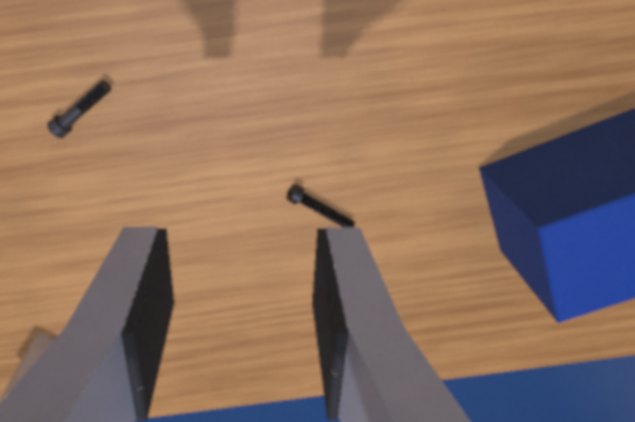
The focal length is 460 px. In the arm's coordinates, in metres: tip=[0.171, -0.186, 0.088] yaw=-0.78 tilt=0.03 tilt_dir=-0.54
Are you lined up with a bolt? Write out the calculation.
Bolt: at (317, 207)
Spot straight below the gripper: (244, 108)
Offset right in the picture ≈ 0.035 m
Offset up in the picture ≈ -0.048 m
Picture right, in the arm's axes = (cos(yaw), sin(yaw)) = (cos(-0.78), sin(-0.78)) = (0.711, -0.703)
Picture up, in the arm's axes = (-sin(yaw), cos(yaw)) = (0.703, 0.711)
Move = offset right * picture right + offset up * picture up = 0.035 * (0.711, -0.703) + (-0.048) * (0.703, 0.711) = (-0.009, -0.059) m
Goal = tip + move = (0.171, -0.186) + (-0.009, -0.059) = (0.162, -0.245) m
Distance to move = sqrt((-0.009)^2 + (-0.059)^2) = 0.060 m
Lined up (within 0.02 m)? 0.060 >= 0.02, so no
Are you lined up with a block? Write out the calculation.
Block: at (613, 211)
Spot straight below the gripper: (244, 108)
Offset right in the picture ≈ 0.140 m
Offset up in the picture ≈ -0.023 m
Picture right, in the arm's axes = (cos(yaw), sin(yaw)) = (cos(-0.78), sin(-0.78)) = (0.711, -0.703)
Picture up, in the arm's axes = (-sin(yaw), cos(yaw)) = (0.703, 0.711)
Move = offset right * picture right + offset up * picture up = 0.140 * (0.711, -0.703) + (-0.023) * (0.703, 0.711) = (0.083, -0.115) m
Goal = tip + move = (0.171, -0.186) + (0.083, -0.115) = (0.254, -0.301) m
Distance to move = sqrt(0.083^2 + (-0.115)^2) = 0.142 m
Lined up (within 0.02 m)? 0.142 >= 0.02, so no
